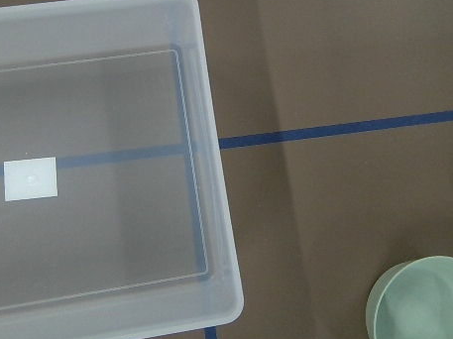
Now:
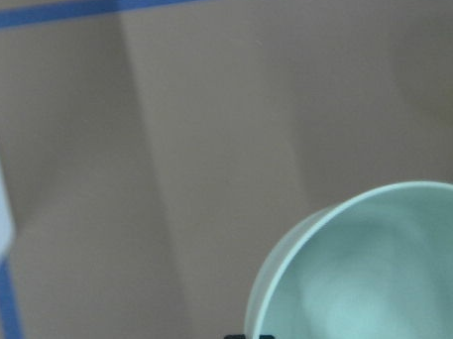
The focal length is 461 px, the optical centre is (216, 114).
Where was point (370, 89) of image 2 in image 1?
[436, 195]
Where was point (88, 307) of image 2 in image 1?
[260, 322]
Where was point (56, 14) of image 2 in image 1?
[248, 142]
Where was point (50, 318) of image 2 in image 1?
[238, 326]
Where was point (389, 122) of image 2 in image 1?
[449, 217]
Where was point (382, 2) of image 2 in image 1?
[444, 139]
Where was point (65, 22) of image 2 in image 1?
[253, 147]
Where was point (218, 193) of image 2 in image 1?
[339, 256]
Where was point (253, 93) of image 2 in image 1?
[362, 194]
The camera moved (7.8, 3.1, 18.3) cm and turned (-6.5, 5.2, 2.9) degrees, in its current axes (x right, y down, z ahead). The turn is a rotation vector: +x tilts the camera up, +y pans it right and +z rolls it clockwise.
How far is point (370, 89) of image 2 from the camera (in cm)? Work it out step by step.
Same point in image 1: (436, 195)
Lens distortion: small
Without the rotation = (436, 195) rotated by (6.5, -5.2, -2.9) degrees = (387, 130)
Parallax in y = 130 - 89 = 41 px
Pixels from centre = 130 - 114 = 16 px
Depth = (focal length · move down - pixels from centre · move ahead) / parallax = (461 · 3.1 - 16 · 18.3) / 41 = (1429.1 - 292.8) / 41 = 1136.3 / 41 = 27.7 cm
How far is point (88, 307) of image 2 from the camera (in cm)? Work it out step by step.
Same point in image 1: (260, 322)
Lens distortion: small
Without the rotation = (260, 322) rotated by (6.5, -5.2, -2.9) degrees = (226, 260)
Parallax in x = 226 - 88 = 138 px
Pixels from centre = 226 - 216 = 10 px
Depth = (focal length · move right - pixels from centre · move ahead) / parallax = (461 · 7.8 - 10 · 18.3) / 138 = (3595.8 - 183) / 138 = 3412.8 / 138 = 24.7 cm
